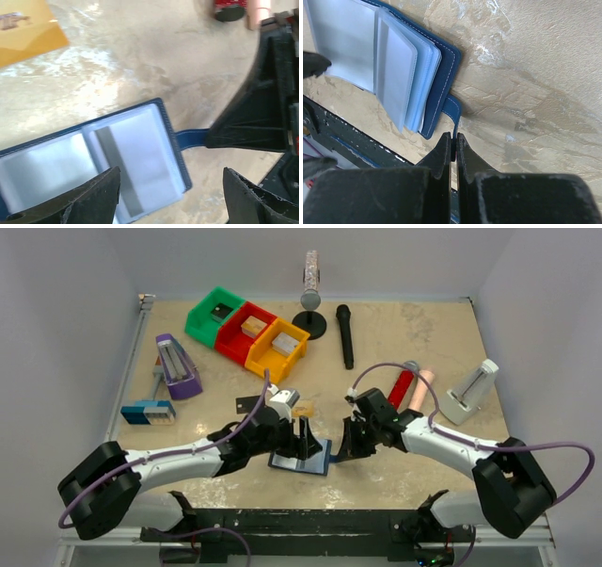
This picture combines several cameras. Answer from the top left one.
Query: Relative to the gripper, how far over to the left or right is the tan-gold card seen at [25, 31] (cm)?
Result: left by 11.2
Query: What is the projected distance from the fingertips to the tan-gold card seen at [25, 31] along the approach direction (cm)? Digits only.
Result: 9.0
